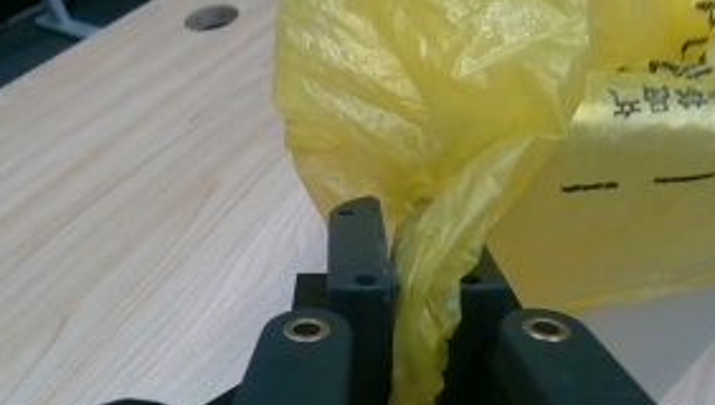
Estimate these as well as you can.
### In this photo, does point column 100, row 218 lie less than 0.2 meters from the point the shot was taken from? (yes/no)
No

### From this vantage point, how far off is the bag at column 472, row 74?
Approximately 0.101 meters.

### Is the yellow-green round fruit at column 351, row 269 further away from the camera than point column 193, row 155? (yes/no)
There isn't a yellow-green round fruit in this view.

